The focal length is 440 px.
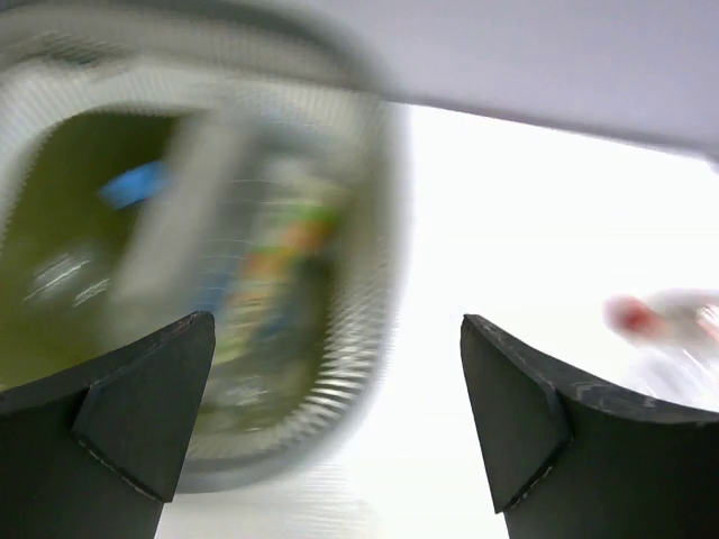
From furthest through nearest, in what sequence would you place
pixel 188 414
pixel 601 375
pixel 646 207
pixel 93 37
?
pixel 646 207 > pixel 601 375 > pixel 93 37 > pixel 188 414

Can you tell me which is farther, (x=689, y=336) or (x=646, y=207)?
(x=646, y=207)

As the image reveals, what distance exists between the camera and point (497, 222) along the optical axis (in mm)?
570

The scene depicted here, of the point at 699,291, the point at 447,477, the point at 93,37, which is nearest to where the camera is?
the point at 93,37

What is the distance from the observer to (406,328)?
20.08 inches

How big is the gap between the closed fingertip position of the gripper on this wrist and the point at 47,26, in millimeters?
234

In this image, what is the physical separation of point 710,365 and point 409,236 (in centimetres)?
43.0

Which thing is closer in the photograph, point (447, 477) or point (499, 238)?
point (447, 477)

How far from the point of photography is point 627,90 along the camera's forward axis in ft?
1.87

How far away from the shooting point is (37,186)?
0.30m

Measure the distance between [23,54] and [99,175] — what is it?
0.10 meters

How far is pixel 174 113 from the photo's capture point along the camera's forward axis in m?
0.30

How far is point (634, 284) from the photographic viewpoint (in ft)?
1.91

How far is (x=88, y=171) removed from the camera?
1.070 ft

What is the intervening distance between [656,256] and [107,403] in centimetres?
69.7

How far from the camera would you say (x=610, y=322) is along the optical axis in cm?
55.9

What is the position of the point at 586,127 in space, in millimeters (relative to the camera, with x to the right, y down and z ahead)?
(345, -214, 639)

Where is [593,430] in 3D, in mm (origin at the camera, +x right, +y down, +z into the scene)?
(36, 24, 66)

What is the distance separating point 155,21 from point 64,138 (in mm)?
118

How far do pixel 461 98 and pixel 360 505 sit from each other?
51.5cm

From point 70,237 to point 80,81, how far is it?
4.53 inches

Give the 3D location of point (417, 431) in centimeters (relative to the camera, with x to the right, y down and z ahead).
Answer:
(7.2, 17.3, 48.1)

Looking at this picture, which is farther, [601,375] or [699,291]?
[699,291]

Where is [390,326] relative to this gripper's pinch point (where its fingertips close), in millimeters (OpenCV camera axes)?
(50, 43, 357)

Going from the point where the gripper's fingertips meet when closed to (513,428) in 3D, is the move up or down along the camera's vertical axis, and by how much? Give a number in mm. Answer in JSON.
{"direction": "down", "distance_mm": 18}

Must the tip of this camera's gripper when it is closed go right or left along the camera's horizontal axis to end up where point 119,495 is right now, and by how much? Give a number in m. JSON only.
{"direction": "left", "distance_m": 0.043}

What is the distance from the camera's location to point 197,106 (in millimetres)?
297
